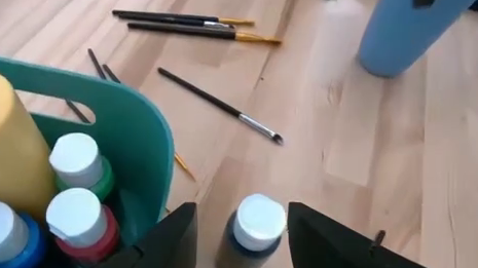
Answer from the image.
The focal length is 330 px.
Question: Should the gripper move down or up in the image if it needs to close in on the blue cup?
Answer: up

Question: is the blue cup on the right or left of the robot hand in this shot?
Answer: right

